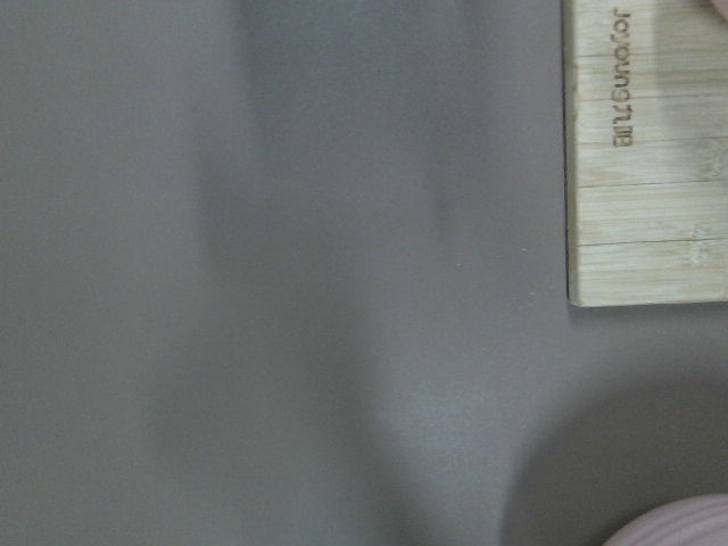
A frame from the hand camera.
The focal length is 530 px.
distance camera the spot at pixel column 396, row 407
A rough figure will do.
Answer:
Close to 0.31 m.
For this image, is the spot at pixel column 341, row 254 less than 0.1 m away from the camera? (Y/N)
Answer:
N.
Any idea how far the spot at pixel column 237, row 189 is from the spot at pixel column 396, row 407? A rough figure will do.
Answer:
0.16 m
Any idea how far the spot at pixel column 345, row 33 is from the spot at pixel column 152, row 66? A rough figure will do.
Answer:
~0.11 m
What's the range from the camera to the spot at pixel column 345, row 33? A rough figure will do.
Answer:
Approximately 0.29 m.
